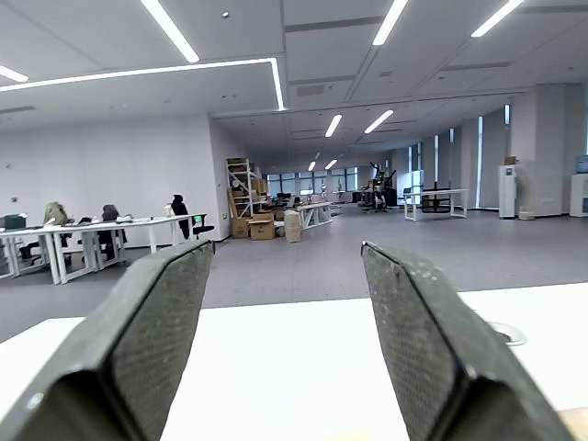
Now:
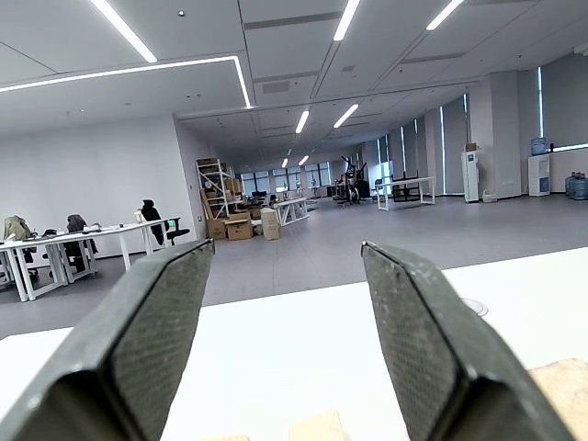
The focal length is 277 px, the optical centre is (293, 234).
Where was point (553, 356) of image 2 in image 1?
out of view
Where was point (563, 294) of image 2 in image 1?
out of view
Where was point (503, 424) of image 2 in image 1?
on the gripper
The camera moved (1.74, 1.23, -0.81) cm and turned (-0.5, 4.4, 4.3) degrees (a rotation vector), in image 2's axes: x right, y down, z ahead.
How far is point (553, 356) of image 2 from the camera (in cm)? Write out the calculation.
Same point in image 1: out of view, so can't triangulate
Estimated depth ≈ 24.9 cm
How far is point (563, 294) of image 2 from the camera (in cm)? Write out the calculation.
Same point in image 1: out of view, so can't triangulate
Estimated depth ≈ 35.3 cm
